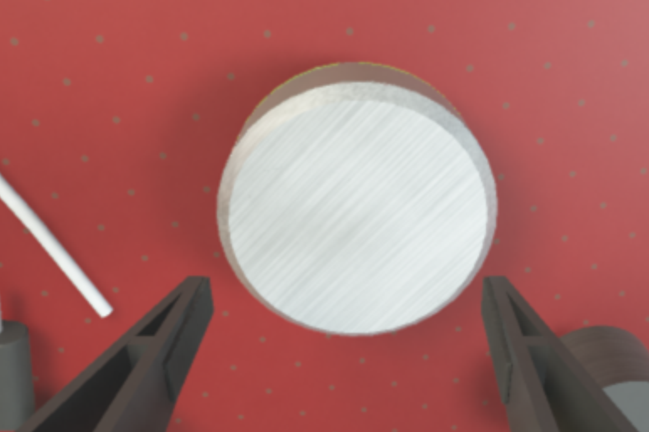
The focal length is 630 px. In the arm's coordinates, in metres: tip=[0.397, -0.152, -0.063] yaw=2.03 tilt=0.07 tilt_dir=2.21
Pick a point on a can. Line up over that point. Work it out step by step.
Can: at (355, 200)
Spot straight below the gripper: (344, 234)
Gap right in the image ≈ 0.003 m
Gap up in the image ≈ 0.011 m
Image right, in the arm's axes = (cos(yaw), sin(yaw)) = (cos(2.03), sin(2.03)) = (-0.443, 0.896)
Image up, in the arm's axes = (-sin(yaw), cos(yaw)) = (-0.896, -0.443)
Move = gap right × image right + gap up × image up = 0.003 × (-0.443, 0.896) + 0.011 × (-0.896, -0.443) = (-0.011, -0.002) m
Goal = tip + move = (0.397, -0.152) + (-0.011, -0.002) = (0.386, -0.154) m
Length of the move = √((-0.011)² + (-0.002)²) = 0.011 m
Lined up to begin with (within 0.02 m)? 0.011 < 0.02, so yes
